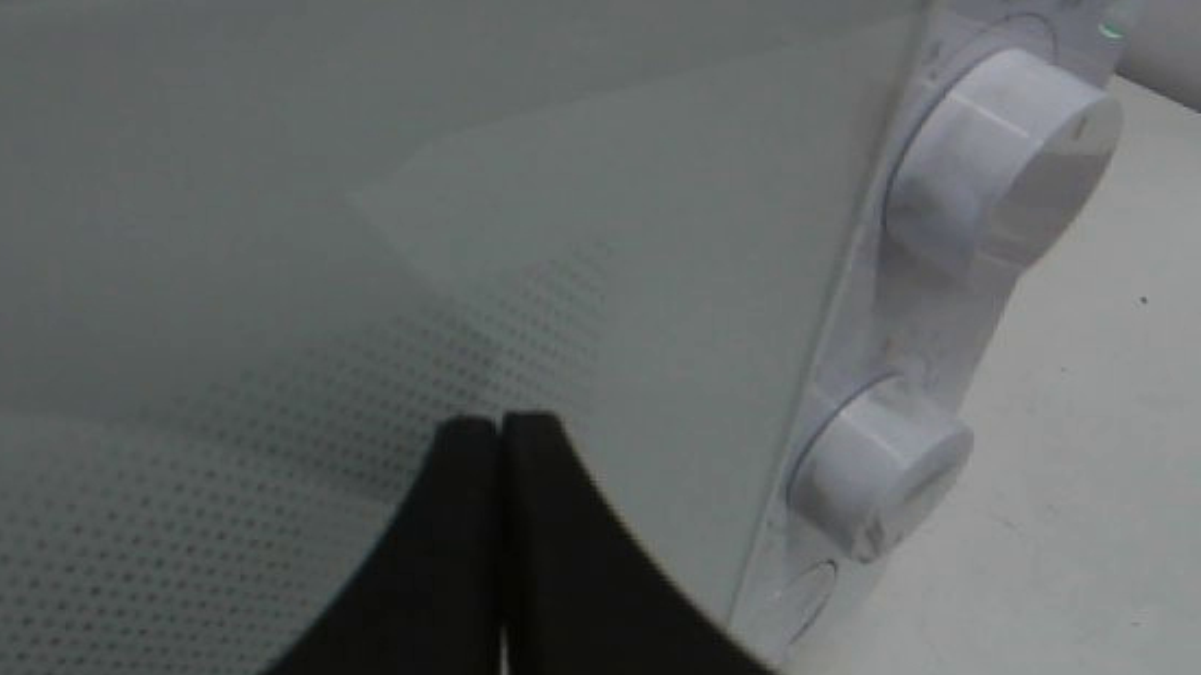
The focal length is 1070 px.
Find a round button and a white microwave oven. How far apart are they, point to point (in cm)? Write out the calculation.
Round button: pixel (887, 455), depth ≈ 20.9 cm
White microwave oven: pixel (669, 121), depth ≈ 12.1 cm
Offset in the image plane ≈ 7.7 cm
Depth offset = 20.9 - 12.1 = 8.8 cm
Distance = √(offset in the image plane² + depth offset²) = √(7.7² + 8.8²) = 11.7 cm
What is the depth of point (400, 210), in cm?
10.4
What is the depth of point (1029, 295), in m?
0.452
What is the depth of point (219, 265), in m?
0.095
